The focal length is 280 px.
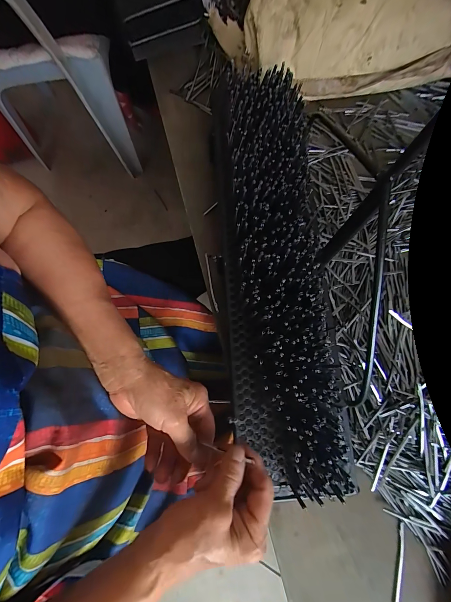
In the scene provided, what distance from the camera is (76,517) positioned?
255mm

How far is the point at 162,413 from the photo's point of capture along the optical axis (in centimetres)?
26.2

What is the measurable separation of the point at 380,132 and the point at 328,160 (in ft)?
0.447

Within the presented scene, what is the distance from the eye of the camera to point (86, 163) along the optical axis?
1.031m

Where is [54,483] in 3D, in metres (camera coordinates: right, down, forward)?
(-0.135, 0.143, 0.217)

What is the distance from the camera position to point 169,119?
0.516 m

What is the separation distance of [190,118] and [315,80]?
25.3cm

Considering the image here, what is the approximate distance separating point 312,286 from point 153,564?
308mm

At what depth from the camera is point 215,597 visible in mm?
800

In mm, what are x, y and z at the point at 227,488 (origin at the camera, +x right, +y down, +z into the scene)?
(2, 166, 245)

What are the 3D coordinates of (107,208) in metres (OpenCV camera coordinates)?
(-0.461, -0.362, 1.081)

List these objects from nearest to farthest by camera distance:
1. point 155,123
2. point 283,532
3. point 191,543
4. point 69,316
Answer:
point 191,543, point 69,316, point 283,532, point 155,123

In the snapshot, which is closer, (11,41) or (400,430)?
(400,430)

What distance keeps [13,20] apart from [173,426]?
2.940 ft

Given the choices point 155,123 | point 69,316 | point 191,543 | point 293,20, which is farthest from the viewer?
point 155,123

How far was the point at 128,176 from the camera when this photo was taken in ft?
3.444

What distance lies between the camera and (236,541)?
229 millimetres

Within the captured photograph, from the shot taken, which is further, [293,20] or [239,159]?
[293,20]

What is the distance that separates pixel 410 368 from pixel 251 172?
14.86 inches

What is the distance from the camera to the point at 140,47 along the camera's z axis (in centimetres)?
53.4

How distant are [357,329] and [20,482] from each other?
17.01 inches

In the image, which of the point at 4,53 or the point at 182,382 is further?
the point at 4,53

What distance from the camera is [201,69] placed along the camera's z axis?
570 mm
